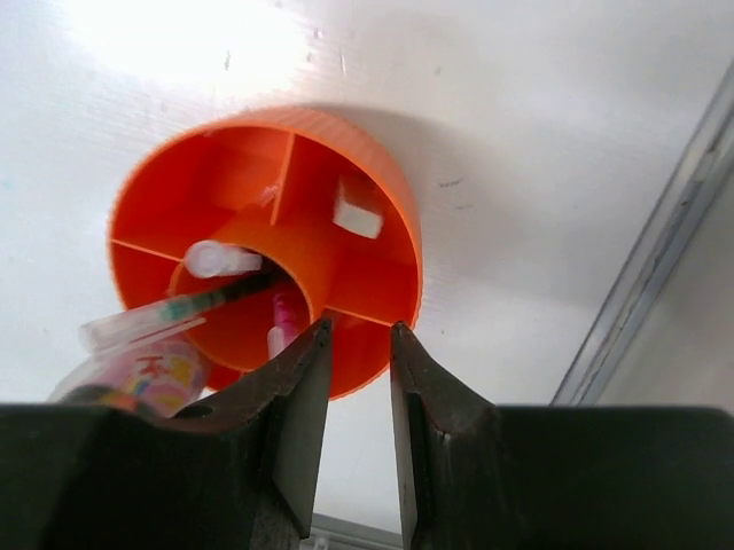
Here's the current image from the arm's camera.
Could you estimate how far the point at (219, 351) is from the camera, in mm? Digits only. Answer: 202
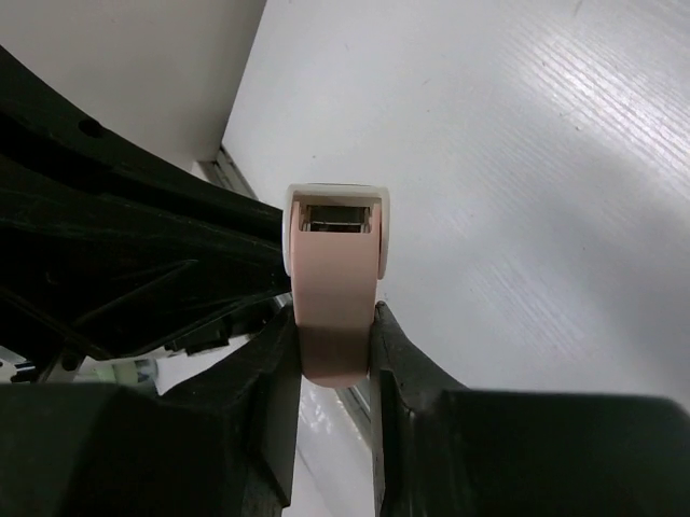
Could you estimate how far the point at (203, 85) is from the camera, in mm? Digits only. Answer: 637
